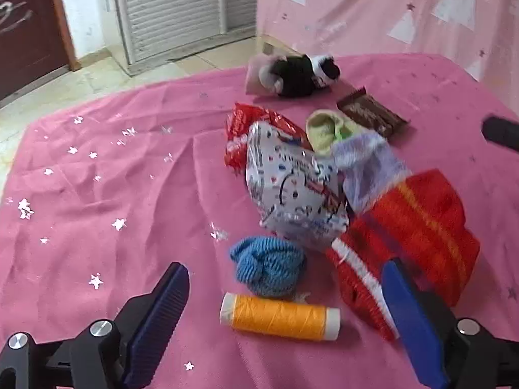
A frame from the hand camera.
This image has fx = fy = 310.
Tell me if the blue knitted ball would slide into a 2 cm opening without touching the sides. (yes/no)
no

